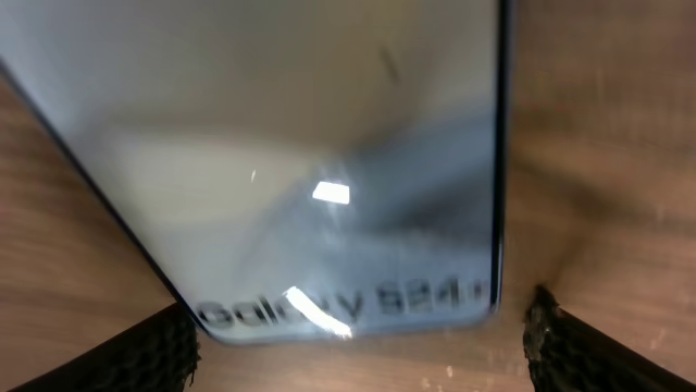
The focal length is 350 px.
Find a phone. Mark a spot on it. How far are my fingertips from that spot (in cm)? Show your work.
Where the fingertips would meet: pixel (345, 322), depth ≈ 9.5 cm
Phone: pixel (327, 143), depth ≈ 6.7 cm
Ahead = object depth − fingertip depth = 6.7 − 9.5 = -2.8 cm
Right of the fingertips ≈ -0.3 cm
Down from the fingertips ≈ -4.4 cm
Total distance = √(ahead² + right² + down²) = √((-2.8)² + (-0.3)² + (-4.4)²) = 5.2 cm
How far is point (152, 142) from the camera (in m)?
0.068
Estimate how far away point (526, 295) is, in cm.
9.3
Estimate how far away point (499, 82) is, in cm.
6.0
